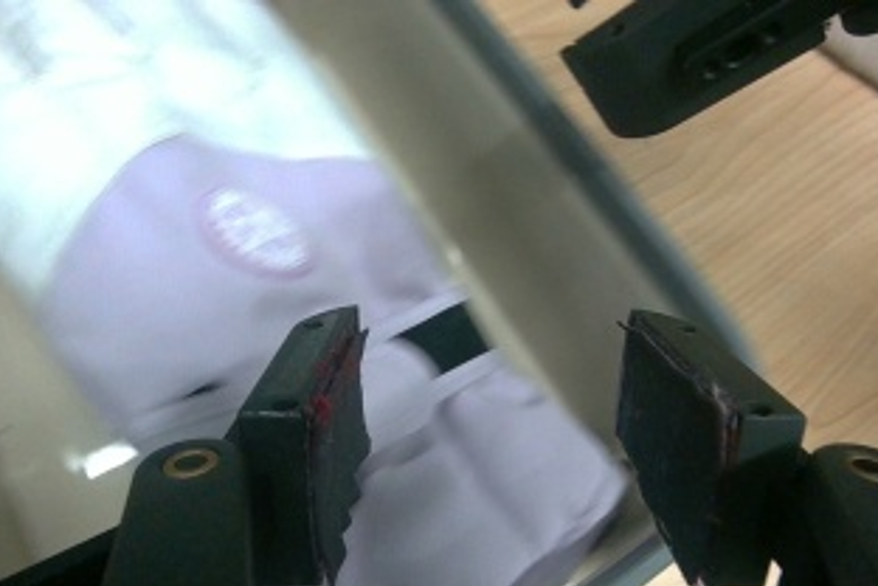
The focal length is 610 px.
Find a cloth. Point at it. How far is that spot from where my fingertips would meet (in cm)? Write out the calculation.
Where the fingertips would meet: at (488, 379), depth: about 11.4 cm
Cloth: at (181, 223), depth: about 14.1 cm
Forward = object depth - fingertip depth = 14.1 - 11.4 = 2.7 cm
Right of the fingertips: about -6.9 cm
Down from the fingertips: about -3.4 cm
Distance = sqrt(forward^2 + right^2 + down^2) = sqrt(2.7^2 + (-6.9)^2 + (-3.4)^2) = 8.2 cm
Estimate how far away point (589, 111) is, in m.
0.298
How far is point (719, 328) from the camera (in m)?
0.153
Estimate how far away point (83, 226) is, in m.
0.138
